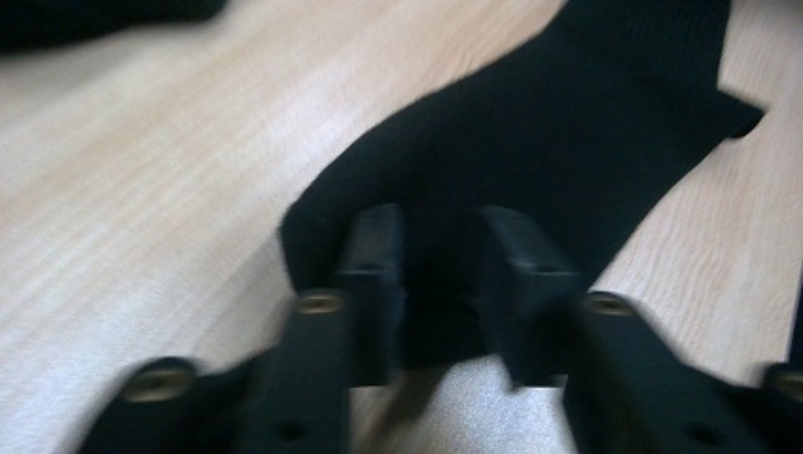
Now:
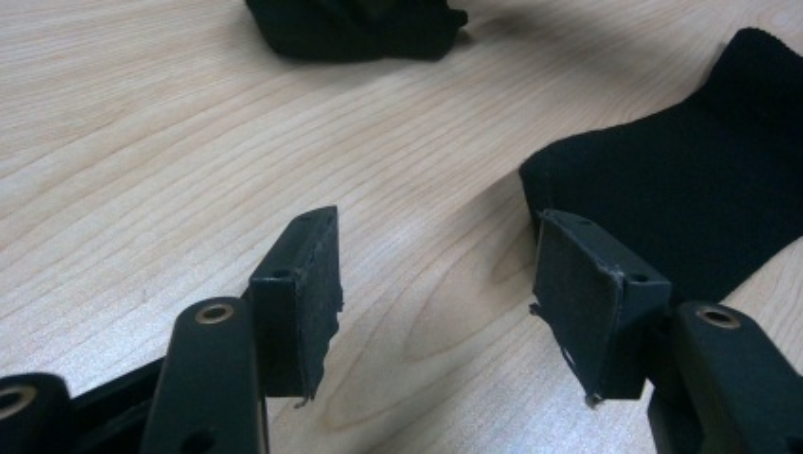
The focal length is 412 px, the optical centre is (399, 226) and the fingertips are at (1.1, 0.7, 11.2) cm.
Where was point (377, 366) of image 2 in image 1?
out of view
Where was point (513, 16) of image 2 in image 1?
out of view
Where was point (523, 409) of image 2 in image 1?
out of view
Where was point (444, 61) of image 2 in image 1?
[217, 19]
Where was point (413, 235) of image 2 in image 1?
[156, 296]
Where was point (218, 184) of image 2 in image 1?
out of view
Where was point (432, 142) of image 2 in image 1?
[194, 148]
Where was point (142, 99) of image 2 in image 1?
out of view
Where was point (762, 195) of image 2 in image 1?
[630, 142]
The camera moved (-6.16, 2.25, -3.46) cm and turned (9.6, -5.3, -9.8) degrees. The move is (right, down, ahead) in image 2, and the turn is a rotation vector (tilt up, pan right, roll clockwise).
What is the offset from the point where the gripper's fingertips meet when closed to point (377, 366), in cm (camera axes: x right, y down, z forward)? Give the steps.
In image 1: out of view, so can't triangulate
Depth by eye ~ 11.4 cm
Right of the camera = (x - centre x) * depth / focal length = (377 - 399) * 11.4 / 412 = -0.6 cm
Down from the camera = (y - centre y) * depth / focal length = (366 - 226) * 11.4 / 412 = 3.9 cm
Offset = (right, down, depth) - fingertips = (-0.6, 3.9, 11.4) - (1.1, 0.7, 11.2) = (-1.7, 3.2, 0.2) cm
Would the fingertips close on that exact spot? no
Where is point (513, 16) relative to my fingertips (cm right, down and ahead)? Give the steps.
In image 1: out of view, so can't triangulate
Depth by eye ~ 24.0 cm
Right of the camera ~ 6.7 cm
Down from the camera ~ -12.4 cm
Offset = (right, down, depth) - fingertips = (6.7, -12.4, 24.0) - (1.1, 0.7, 11.2) = (5.6, -13.1, 12.8) cm
Would the fingertips close on that exact spot? no
